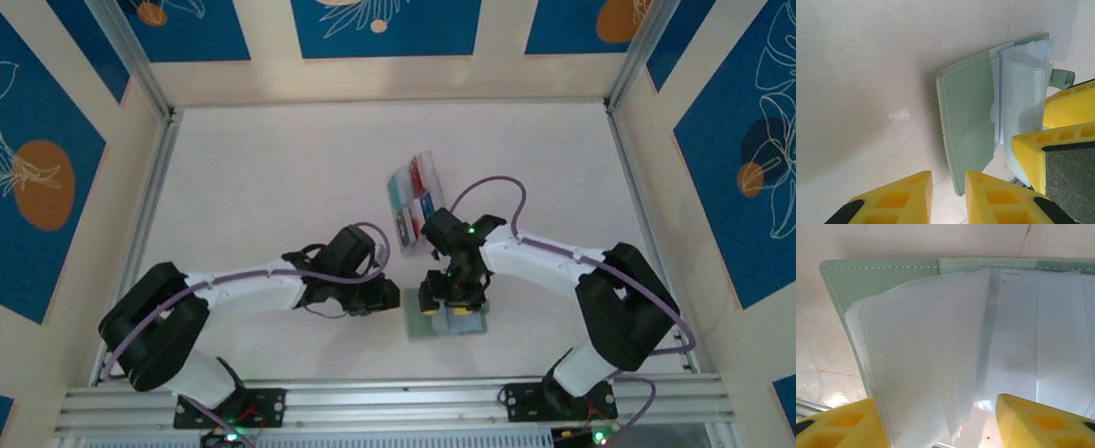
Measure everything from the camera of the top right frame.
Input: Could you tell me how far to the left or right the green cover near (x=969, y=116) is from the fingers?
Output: Estimate: 1.6 centimetres to the right.
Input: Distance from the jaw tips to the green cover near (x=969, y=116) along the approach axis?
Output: Looks like 5.6 centimetres.
